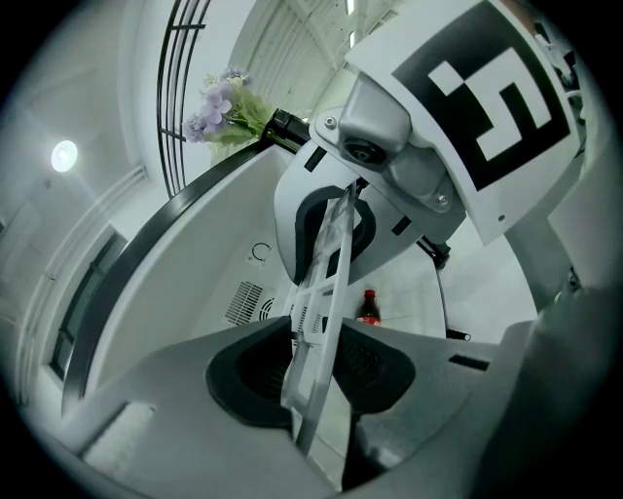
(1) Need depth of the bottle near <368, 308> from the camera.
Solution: around 13.9 in
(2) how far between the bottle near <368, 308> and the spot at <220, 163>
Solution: around 16.5 in
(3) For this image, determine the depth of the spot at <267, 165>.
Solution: around 7.8 in
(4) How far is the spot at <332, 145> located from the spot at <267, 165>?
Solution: around 6.0 in
